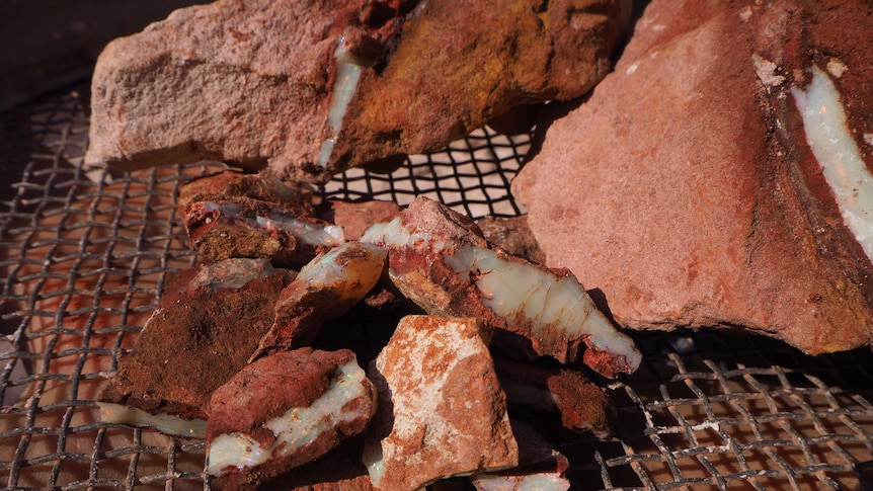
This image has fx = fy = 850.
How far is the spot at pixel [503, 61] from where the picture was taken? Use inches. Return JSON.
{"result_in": 10.5}
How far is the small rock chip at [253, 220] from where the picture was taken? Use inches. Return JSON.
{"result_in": 9.9}
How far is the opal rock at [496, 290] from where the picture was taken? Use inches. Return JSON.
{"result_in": 9.2}
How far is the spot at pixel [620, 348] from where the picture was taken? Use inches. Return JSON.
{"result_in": 9.3}
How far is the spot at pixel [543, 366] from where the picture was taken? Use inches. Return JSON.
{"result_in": 9.5}
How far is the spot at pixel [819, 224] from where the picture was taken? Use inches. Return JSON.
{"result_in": 9.0}
